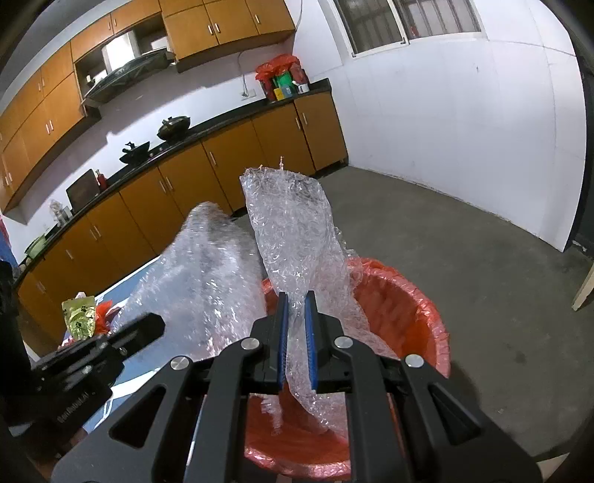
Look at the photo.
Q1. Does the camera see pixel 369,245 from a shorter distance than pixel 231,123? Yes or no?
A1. yes

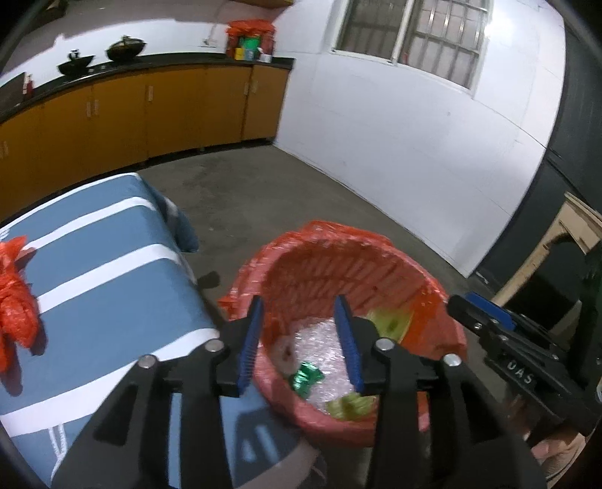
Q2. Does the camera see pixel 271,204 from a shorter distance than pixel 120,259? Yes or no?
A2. no

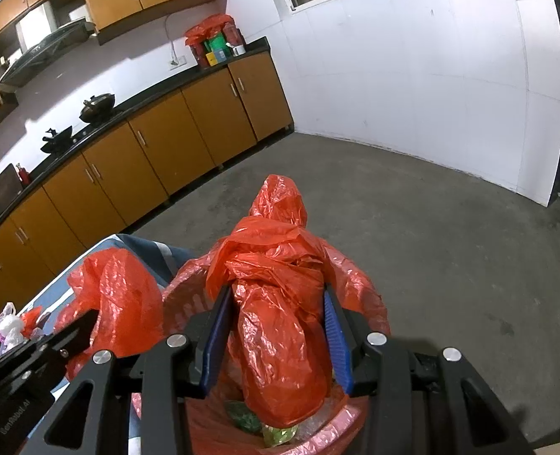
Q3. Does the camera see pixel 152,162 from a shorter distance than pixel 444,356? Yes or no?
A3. no

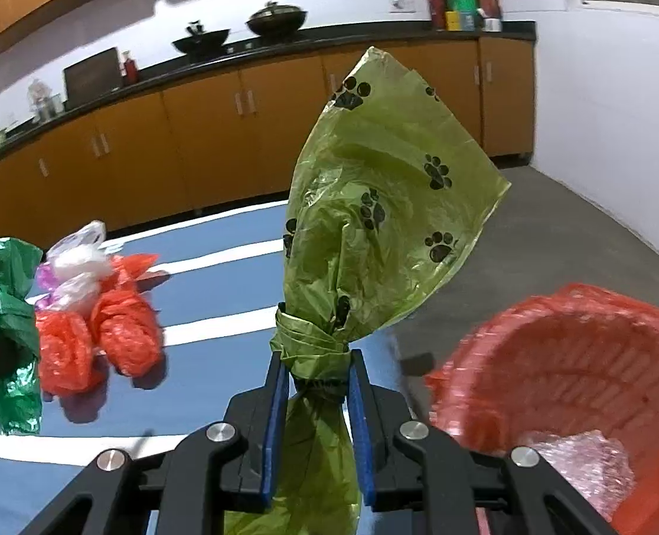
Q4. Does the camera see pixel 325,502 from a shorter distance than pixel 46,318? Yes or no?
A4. yes

